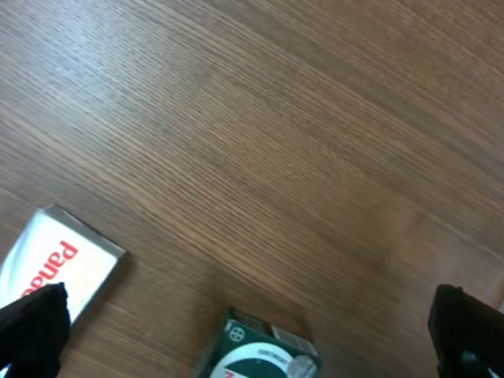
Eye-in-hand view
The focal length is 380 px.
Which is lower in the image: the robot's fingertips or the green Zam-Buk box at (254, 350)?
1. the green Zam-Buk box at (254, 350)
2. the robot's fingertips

1.

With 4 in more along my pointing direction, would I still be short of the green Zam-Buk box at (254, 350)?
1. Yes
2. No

2.

